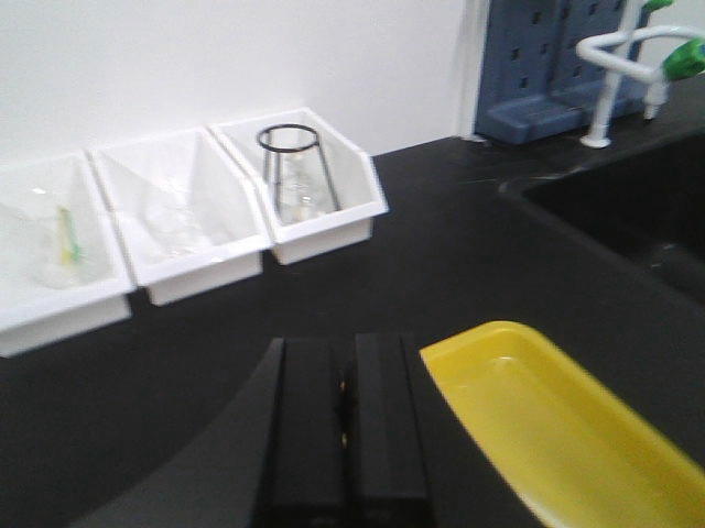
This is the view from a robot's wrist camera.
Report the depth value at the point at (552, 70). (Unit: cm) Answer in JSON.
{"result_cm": 101.7}

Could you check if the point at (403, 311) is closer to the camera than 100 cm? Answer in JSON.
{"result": true}

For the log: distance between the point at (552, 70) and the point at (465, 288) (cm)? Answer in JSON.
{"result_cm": 57.3}

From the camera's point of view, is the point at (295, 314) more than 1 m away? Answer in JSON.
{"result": false}

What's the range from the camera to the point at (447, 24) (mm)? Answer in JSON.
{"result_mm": 884}

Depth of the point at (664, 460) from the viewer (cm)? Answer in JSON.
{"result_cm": 43.5}

